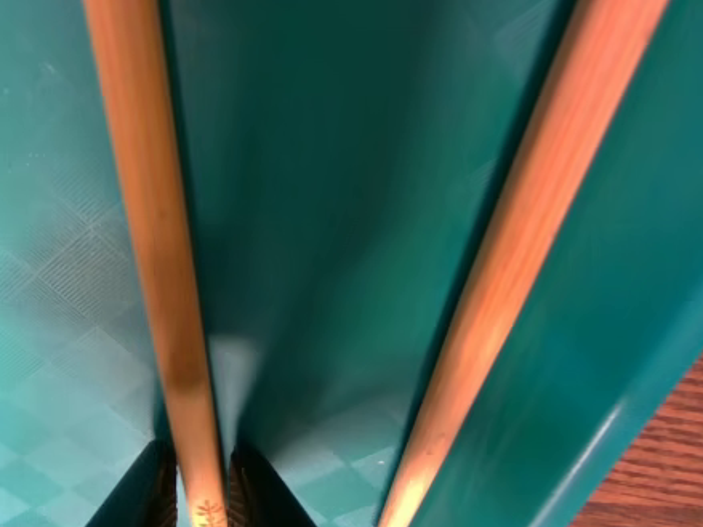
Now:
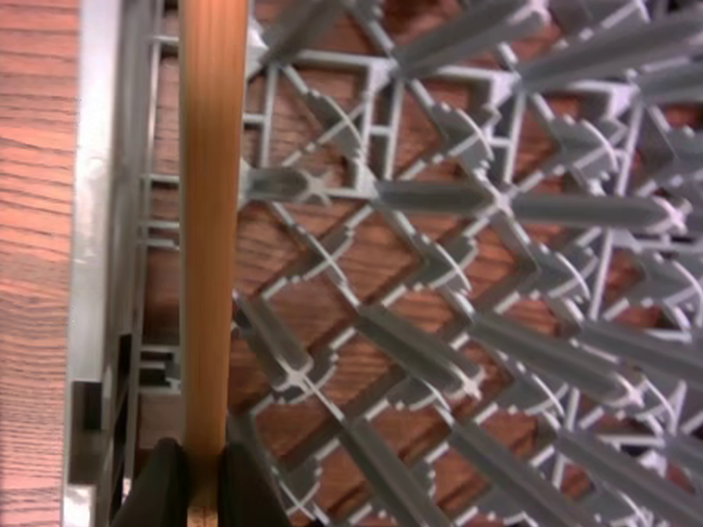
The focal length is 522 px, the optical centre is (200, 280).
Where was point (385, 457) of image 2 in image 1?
out of view
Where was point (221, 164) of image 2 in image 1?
moved
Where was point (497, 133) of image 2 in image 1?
out of view
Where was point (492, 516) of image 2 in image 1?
out of view
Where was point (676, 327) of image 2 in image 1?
out of view
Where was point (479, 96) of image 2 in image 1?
out of view
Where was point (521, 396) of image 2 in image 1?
out of view
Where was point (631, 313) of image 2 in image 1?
out of view
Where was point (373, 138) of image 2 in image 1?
out of view
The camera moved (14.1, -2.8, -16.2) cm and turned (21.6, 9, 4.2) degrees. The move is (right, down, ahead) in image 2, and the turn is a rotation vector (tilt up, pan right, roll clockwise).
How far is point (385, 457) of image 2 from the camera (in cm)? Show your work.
Same point in image 1: out of view, so can't triangulate
Depth by eye ≈ 20.7 cm
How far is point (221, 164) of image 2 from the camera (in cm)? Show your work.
Same point in image 1: it moved, so can't triangulate
Depth by eye ≈ 6.5 cm
